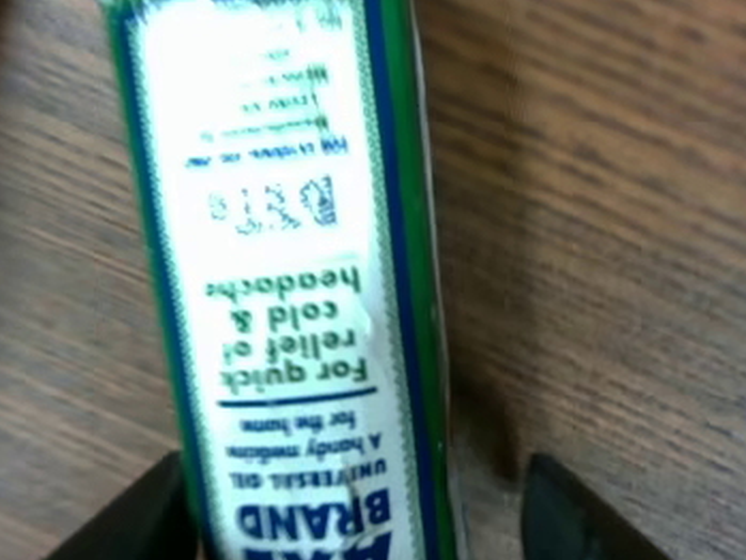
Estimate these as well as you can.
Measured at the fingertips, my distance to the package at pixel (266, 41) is 61 millimetres.
